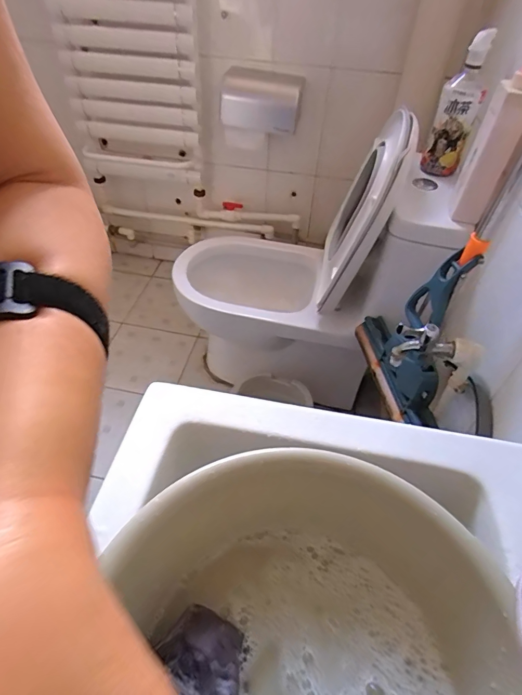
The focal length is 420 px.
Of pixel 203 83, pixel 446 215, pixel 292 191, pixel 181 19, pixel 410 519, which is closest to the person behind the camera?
pixel 410 519

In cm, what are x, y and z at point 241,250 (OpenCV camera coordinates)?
(-6.3, -31.5, 134.1)

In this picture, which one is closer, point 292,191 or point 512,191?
point 512,191

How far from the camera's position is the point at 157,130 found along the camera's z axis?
1.442m

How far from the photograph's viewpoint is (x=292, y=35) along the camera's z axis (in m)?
1.366

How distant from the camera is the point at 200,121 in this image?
1.377m

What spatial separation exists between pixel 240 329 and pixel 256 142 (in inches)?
26.00

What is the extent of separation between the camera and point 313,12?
1.329 metres

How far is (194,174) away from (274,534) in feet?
4.560

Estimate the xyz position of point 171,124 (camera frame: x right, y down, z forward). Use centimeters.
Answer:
(-30.3, -75.8, 140.9)

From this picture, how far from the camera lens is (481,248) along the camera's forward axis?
60.3cm

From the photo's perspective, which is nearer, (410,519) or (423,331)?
(410,519)

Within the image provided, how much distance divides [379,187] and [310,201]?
755mm

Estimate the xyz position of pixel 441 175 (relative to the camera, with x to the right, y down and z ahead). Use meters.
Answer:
(0.418, -0.400, 0.964)

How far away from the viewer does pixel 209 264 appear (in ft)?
4.212

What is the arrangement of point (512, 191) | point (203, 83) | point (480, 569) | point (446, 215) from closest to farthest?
point (480, 569)
point (512, 191)
point (446, 215)
point (203, 83)

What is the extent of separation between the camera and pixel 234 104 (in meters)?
1.349

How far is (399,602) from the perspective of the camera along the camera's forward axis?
37.9 centimetres

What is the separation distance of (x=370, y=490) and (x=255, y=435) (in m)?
0.118

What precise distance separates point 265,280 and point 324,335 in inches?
13.43

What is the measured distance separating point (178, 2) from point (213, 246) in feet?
2.176

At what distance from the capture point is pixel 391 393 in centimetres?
85.2

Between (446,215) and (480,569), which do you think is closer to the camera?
(480,569)
